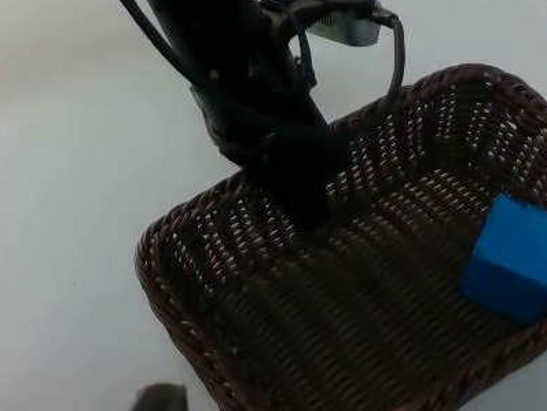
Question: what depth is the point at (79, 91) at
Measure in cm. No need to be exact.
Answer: 66 centimetres

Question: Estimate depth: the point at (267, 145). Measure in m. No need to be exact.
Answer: 0.49 metres

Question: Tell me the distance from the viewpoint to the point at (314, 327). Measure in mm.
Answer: 541 millimetres

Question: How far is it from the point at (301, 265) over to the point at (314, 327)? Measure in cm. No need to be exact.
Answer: 5 centimetres

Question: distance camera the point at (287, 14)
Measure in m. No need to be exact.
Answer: 0.48 metres

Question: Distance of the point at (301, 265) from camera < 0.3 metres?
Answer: no

